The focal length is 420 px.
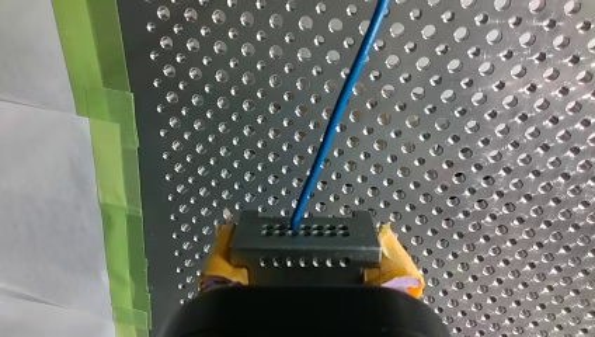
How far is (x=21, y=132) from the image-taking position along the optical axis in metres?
0.365

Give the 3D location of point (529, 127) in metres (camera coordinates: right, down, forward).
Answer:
(0.157, -0.036, 0.289)

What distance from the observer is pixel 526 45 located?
266 mm

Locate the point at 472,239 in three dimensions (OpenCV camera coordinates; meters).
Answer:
(0.137, 0.047, 0.337)

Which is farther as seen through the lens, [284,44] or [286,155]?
[286,155]

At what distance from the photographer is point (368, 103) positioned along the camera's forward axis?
11.87 inches

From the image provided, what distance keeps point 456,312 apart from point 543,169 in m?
0.148

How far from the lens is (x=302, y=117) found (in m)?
0.312

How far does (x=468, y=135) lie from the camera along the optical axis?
299mm

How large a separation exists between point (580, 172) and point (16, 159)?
18.16 inches

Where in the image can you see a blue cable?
[337, 111]

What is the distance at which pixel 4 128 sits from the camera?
366 mm

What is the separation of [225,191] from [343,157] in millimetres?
105

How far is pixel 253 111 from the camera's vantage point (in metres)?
0.317

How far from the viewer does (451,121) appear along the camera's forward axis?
0.296 m

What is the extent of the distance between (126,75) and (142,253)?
0.563ft

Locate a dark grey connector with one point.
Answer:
(306,235)

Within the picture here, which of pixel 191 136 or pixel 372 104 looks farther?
pixel 191 136
